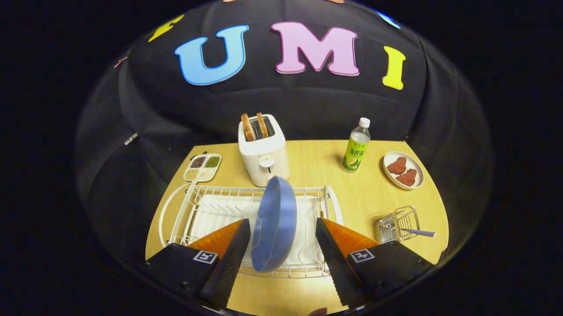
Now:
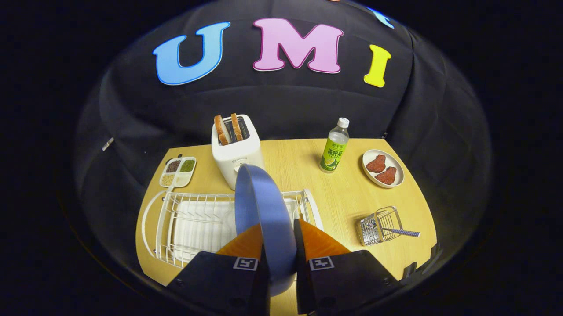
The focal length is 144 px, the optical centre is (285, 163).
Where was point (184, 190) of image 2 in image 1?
[208, 184]
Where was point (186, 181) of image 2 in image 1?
[210, 176]
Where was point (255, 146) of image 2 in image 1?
[281, 143]
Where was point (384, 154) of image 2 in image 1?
[405, 156]
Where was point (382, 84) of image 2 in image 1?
[400, 86]
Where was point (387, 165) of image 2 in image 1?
[407, 167]
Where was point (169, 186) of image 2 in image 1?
[193, 180]
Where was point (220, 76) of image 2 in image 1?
[244, 77]
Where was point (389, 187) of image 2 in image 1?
[409, 188]
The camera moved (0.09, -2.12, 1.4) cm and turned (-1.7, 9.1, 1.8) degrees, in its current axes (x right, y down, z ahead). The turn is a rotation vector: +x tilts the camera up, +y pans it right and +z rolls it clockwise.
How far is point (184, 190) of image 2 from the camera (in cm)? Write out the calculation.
Same point in image 1: (208, 184)
Lens distortion: too large to triangulate
Depth ≈ 39.4 cm
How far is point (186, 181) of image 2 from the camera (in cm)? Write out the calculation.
Same point in image 1: (210, 176)
Lens distortion: too large to triangulate
Depth ≈ 40.5 cm
